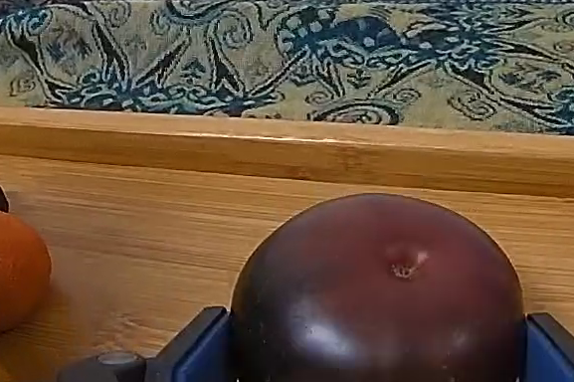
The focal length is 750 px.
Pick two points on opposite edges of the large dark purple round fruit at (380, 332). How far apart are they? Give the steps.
Real size ≈ 5.5 cm
Opposite edges: (232, 332), (525, 332)
Apparent size = 525 - 232 = 293 px
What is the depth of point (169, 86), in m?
0.33
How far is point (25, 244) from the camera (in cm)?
19.6
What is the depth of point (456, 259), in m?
0.14
